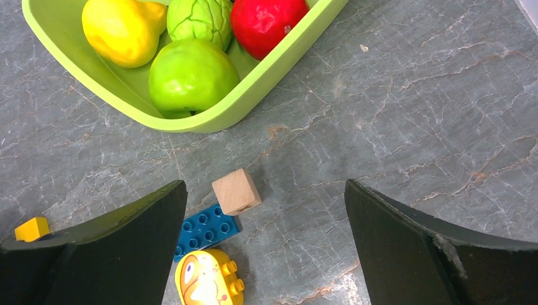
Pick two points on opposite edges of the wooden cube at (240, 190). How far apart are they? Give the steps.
Actual size ≈ 3.3 cm
Endpoints: (218, 201), (254, 184)
Size in the image = √((254 − 218)² + (201 − 184)²) = 40 px
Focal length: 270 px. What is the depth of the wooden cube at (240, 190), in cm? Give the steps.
Distance = focal length × actual size / size in the image = 270 × 3.3 / 40 = 22.3 cm
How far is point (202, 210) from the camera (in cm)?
26.2
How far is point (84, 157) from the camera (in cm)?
30.1
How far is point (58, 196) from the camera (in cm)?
29.3
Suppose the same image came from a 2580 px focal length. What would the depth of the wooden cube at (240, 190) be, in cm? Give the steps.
Distance = focal length × actual size / size in the image = 2580 × 3.3 / 40 = 212.8 cm
